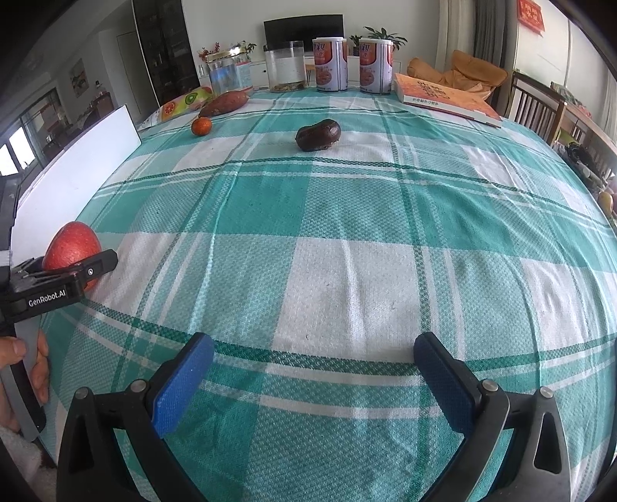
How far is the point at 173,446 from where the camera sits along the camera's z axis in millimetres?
80

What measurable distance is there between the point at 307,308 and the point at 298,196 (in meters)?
0.095

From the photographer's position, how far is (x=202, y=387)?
0.330 feet

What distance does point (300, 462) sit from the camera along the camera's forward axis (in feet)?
0.259

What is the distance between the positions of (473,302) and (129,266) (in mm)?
249

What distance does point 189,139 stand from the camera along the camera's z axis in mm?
291

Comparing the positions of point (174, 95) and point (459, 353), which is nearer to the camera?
point (459, 353)

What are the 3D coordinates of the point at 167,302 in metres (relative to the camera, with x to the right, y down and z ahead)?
(-0.093, 0.023, 0.131)

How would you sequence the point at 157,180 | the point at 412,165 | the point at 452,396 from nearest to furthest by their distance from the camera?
the point at 452,396 → the point at 412,165 → the point at 157,180

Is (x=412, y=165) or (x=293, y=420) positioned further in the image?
(x=412, y=165)

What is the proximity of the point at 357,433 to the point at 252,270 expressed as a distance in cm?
10.7

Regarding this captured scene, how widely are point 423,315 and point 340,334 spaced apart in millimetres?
46

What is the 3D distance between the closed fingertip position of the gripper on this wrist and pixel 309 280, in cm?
2.9

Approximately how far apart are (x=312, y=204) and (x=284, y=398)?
131 millimetres

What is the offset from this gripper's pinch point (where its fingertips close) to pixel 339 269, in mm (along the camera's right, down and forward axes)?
(15, -34, 8)

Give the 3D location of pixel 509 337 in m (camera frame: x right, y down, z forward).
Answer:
(0.118, 0.043, 0.100)

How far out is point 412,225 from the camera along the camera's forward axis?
0.505 ft

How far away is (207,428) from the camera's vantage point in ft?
0.288

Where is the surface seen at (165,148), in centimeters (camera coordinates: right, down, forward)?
(-23.1, -18.4, 28.8)

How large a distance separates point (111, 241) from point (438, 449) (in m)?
0.301

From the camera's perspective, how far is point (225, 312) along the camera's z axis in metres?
0.125

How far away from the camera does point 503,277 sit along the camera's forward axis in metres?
0.123

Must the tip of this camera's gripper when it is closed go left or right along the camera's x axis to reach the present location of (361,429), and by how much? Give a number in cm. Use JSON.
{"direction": "right", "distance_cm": 2.1}

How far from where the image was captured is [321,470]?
7.7cm

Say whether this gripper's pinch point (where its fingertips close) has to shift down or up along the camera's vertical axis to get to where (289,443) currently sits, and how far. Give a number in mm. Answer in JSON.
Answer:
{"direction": "down", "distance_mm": 43}

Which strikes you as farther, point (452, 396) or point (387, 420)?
point (387, 420)

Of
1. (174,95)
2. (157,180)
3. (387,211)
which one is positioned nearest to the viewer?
(387,211)
